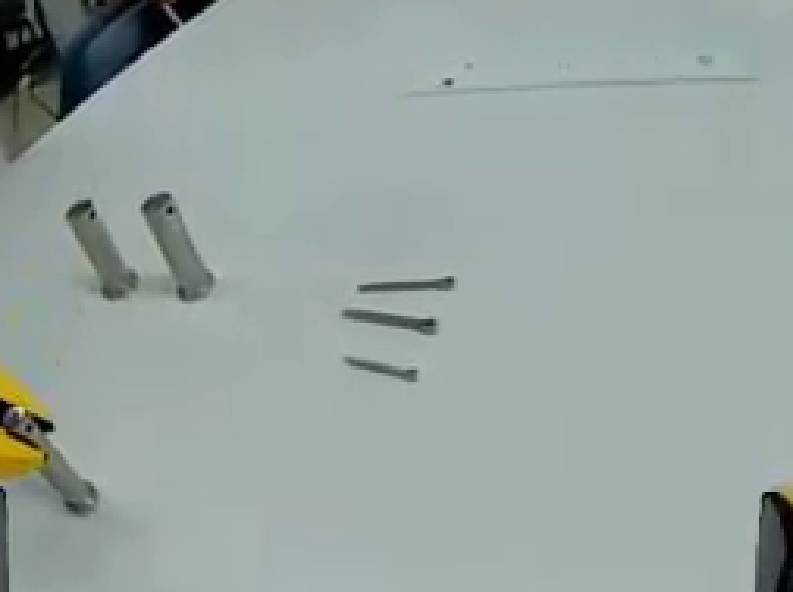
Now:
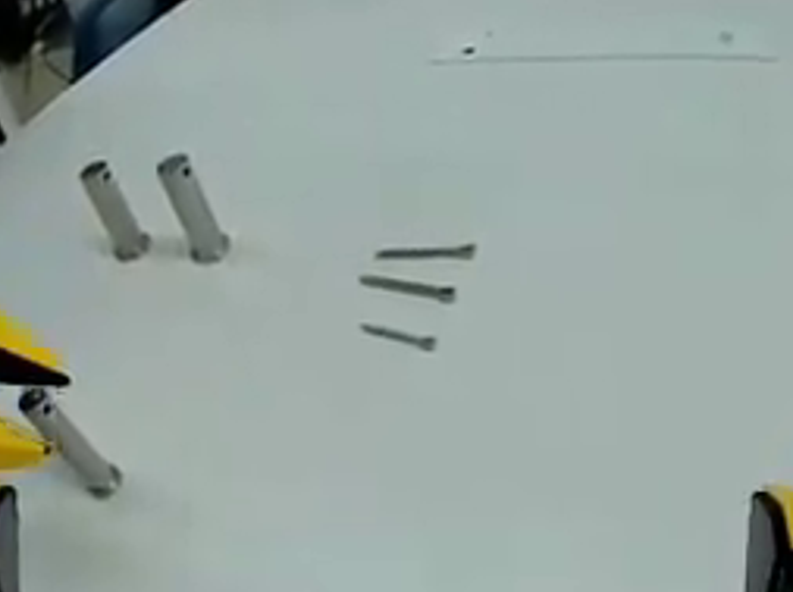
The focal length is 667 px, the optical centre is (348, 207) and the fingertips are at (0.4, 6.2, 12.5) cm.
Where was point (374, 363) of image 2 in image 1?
[357, 395]
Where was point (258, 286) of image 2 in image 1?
[242, 322]
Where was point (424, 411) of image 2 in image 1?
[407, 442]
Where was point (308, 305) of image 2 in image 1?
[291, 339]
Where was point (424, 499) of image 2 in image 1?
[408, 526]
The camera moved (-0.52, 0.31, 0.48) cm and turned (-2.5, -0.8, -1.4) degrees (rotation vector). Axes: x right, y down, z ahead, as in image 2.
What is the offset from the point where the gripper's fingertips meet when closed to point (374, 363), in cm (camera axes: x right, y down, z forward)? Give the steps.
In image 1: (357, 395)
Lens distortion: small
Corrected for the turn = (357, 395) rotated by (2.5, 0.8, 1.4) degrees = (362, 364)
Shift in x = 362 - 374 = -12 px
Pixels from centre = 362 - 348 = 14 px
Depth = (focal length * move right - pixels from centre * move ahead) / shift = (667 * (-0.52) - 14 * 0.48) / (-12) = (-346.84 - 6.72) / (-12) = -353.56 / (-12) = 29.5 cm
Right of the camera ~ 1.2 cm
Down from the camera ~ 7.1 cm
From the fingertips = (right, down, depth) - fingertips = (1.2, 7.1, 29.5) - (0.4, 6.2, 12.5) = (0.8, 0.9, 17.0) cm
Would the fingertips close on that exact spot? no
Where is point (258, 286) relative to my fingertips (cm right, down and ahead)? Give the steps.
In image 1: (242, 322)
Lens distortion: small
Corrected for the turn = (242, 322) rotated by (2.5, 0.8, 1.4) degrees = (250, 290)
Shift in x = 250 - 258 = -8 px, too small to triangulate
Depth ~ 36.1 cm
Right of the camera = (x - centre x) * depth / focal length = (258 - 348) * 36.1 / 667 = -4.9 cm
Down from the camera = (y - centre y) * depth / focal length = (286 - 207) * 36.1 / 667 = 4.3 cm
From the fingertips = (right, down, depth) - fingertips = (-4.9, 4.3, 36.1) - (0.4, 6.2, 12.5) = (-5.3, -1.9, 23.6) cm
Would the fingertips close on that exact spot? no
